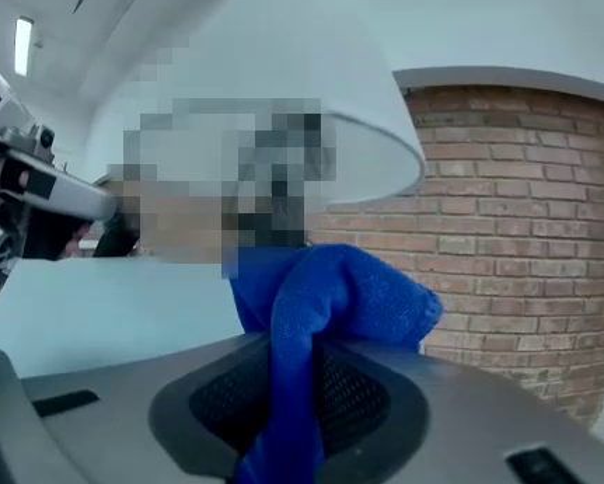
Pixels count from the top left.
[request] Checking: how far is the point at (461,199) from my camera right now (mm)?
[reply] 563 mm
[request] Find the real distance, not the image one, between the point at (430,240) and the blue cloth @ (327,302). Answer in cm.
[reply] 64.4 cm
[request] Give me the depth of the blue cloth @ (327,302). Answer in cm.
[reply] 9.5 cm
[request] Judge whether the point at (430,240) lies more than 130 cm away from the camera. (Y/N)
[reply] N
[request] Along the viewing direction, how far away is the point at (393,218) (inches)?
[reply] 25.9 in
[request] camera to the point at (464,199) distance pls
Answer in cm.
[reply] 55.9 cm
